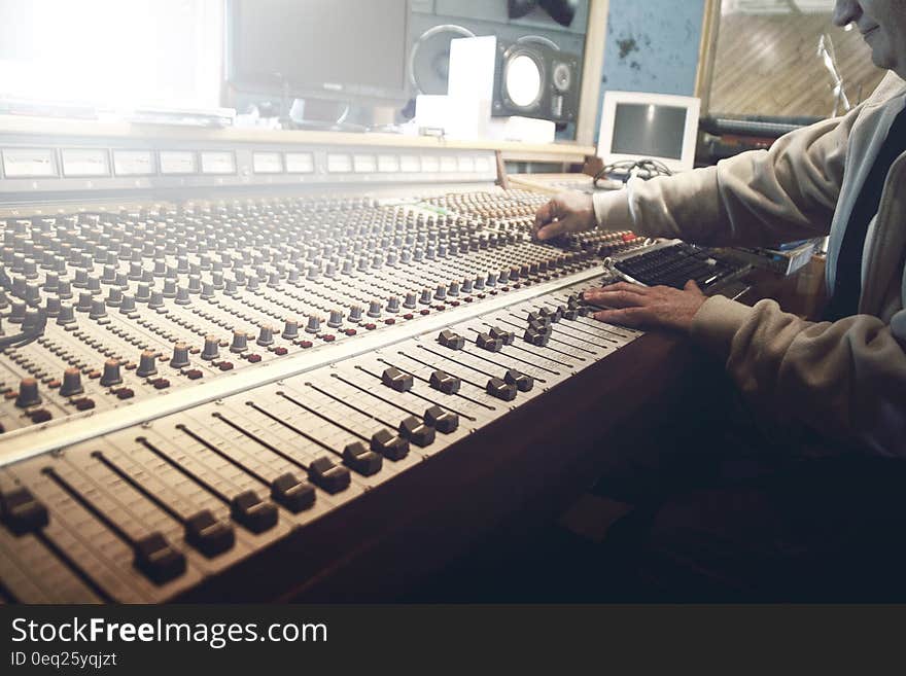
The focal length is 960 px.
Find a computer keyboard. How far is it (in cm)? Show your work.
Location: (681, 268)
Edge pixels: (611, 262), (751, 269)
Size in the image = √((751 - 611)² + (269 - 262)²) = 140 px
True size ≈ 22.0 cm
Distance from the camera = focal length · true size / size in the image = 960 · 22.0 / 140 = 150.9 cm
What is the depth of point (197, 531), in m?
0.86
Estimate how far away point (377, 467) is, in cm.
93.3
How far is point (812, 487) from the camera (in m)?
1.37
